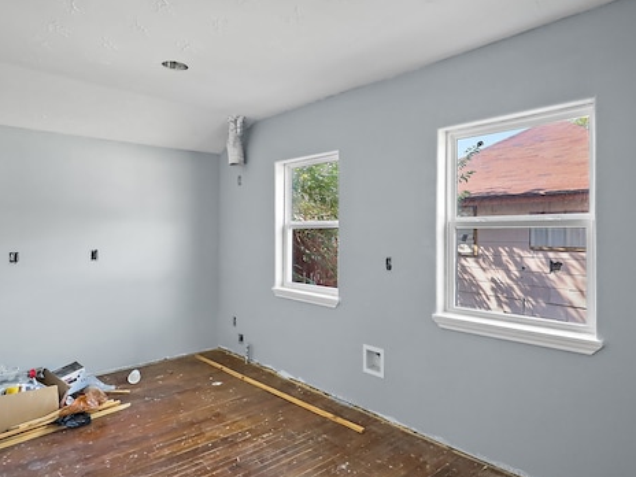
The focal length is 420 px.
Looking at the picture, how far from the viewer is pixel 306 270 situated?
13.3 feet

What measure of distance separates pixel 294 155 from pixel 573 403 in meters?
2.93

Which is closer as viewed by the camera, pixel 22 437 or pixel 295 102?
pixel 22 437

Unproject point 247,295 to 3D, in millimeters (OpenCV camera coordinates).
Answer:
(-754, 622, 4619)

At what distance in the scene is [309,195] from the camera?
4.03 meters

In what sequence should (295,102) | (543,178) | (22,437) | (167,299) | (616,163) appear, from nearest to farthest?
(616,163) → (543,178) → (22,437) → (295,102) → (167,299)

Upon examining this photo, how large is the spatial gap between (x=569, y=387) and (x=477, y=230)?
3.41ft

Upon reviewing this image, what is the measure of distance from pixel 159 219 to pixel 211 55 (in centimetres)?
237

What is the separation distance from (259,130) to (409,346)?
267cm

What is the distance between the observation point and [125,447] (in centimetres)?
282

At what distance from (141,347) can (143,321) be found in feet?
0.90

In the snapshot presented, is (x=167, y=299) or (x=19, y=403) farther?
(x=167, y=299)

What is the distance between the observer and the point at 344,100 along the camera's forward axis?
3.43m

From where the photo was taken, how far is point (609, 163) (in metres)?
2.00

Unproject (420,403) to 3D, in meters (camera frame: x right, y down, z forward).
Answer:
(0.72, 1.15, 2.85)

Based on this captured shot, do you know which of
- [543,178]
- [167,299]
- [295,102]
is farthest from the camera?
[167,299]

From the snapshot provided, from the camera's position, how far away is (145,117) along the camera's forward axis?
402 cm

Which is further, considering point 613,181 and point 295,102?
point 295,102

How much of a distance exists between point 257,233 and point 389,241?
183cm

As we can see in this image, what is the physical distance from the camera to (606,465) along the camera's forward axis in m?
1.97

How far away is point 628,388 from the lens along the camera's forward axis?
1912mm

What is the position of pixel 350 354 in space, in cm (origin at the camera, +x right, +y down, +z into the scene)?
(27, 95, 339)

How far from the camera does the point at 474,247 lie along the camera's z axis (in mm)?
2683
